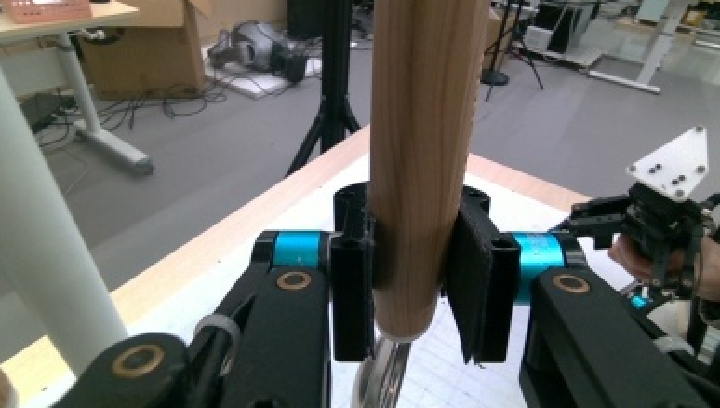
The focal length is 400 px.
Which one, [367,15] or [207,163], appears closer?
[207,163]

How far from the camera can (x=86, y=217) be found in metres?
1.425

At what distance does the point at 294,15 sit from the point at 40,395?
3.073 m

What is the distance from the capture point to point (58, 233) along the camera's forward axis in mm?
106

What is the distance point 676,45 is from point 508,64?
7.599 ft

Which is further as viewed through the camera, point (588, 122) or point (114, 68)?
point (588, 122)

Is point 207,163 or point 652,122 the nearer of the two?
point 207,163

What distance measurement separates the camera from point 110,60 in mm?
2015

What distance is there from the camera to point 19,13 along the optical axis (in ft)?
3.692

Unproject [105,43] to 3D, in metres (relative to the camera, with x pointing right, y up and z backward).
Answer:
(-1.240, 0.780, -1.950)

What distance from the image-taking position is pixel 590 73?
3.008m

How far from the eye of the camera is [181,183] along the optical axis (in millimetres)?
1617

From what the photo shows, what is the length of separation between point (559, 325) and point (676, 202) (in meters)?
0.360

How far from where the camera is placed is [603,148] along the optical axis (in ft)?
6.945

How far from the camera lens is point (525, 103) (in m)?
2.504

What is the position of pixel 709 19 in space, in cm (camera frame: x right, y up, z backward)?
(365.1, 192.4, -406.7)

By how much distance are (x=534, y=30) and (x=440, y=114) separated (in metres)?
3.609

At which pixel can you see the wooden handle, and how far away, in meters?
(421, 142), 0.076 meters
